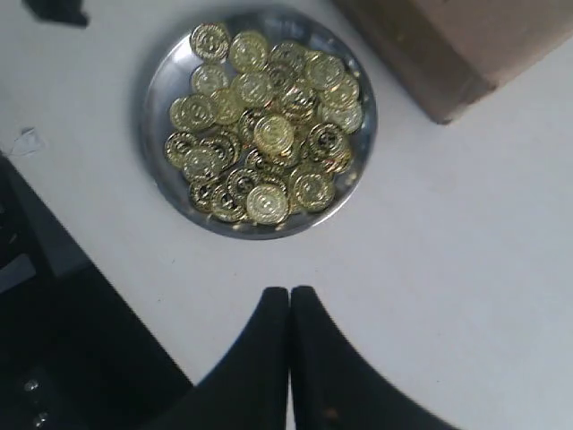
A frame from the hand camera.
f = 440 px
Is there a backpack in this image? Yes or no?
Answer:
no
Could you check if the spot at pixel <14, 322> is closer to the camera than 35 centimetres? Yes or no?
Answer:
no
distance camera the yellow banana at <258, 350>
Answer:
not in the image
